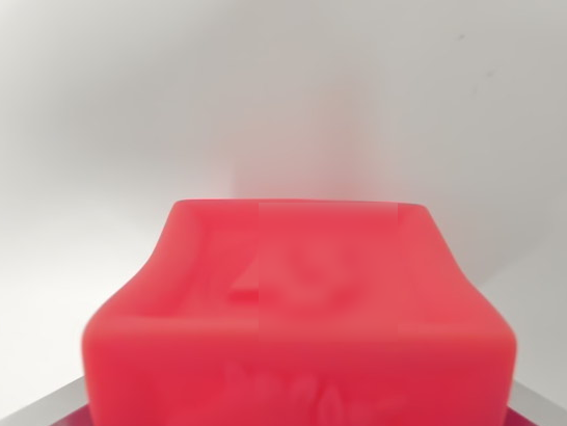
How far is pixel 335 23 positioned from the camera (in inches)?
4.66

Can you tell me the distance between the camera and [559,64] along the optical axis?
0.389 feet

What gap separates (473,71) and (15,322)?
0.438 ft

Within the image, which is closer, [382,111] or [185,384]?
[185,384]

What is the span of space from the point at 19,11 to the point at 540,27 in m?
0.118

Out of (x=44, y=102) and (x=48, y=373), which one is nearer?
(x=44, y=102)

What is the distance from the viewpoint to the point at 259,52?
121 millimetres

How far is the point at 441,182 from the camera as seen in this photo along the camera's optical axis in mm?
129

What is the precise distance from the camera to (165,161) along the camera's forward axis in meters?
0.130

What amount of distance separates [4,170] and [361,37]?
0.301ft

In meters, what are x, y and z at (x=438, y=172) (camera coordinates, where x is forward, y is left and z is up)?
(0.128, -0.038, 0.010)

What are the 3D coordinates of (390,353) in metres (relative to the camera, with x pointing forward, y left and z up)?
(0.069, -0.014, -0.018)

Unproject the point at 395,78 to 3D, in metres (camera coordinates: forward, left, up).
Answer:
(0.121, -0.026, 0.032)

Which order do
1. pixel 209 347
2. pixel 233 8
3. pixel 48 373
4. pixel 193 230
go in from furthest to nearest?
pixel 48 373, pixel 233 8, pixel 193 230, pixel 209 347

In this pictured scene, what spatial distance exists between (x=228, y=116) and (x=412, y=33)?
4.7 cm

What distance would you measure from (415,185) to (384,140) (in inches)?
0.55

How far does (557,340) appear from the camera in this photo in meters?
0.140

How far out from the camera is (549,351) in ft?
0.463

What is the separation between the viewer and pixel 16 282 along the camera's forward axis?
0.466ft

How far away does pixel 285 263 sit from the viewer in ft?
0.287

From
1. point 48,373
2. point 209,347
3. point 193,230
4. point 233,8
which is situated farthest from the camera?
point 48,373

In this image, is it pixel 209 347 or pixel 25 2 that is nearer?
pixel 209 347

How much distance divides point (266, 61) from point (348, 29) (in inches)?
0.79
